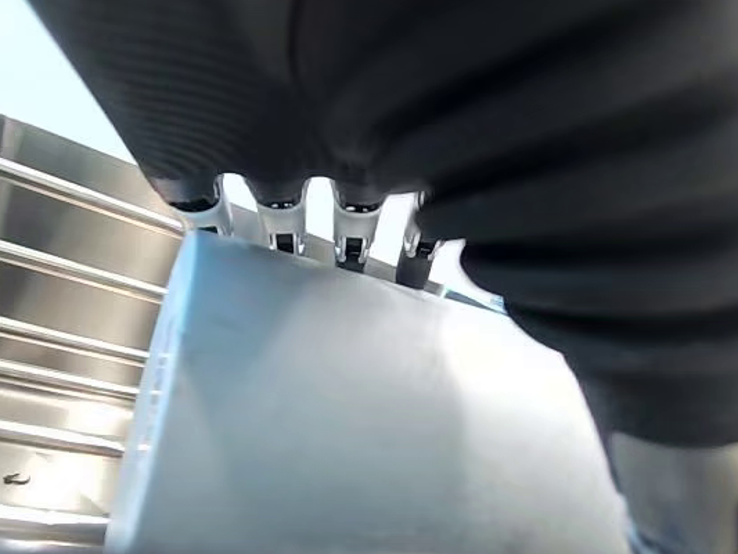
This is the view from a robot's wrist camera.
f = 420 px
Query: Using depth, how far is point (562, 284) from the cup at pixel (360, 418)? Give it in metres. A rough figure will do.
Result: ~0.05 m.
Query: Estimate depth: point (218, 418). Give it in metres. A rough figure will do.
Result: ~0.08 m.
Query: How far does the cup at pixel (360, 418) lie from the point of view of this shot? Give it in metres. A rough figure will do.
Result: ~0.08 m.
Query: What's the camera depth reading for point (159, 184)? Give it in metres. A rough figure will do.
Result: ~0.10 m.
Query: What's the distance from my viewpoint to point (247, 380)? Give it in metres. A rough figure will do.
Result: ~0.08 m.
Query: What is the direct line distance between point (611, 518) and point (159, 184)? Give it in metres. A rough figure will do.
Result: ~0.13 m.
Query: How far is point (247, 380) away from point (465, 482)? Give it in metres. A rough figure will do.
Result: ~0.05 m.
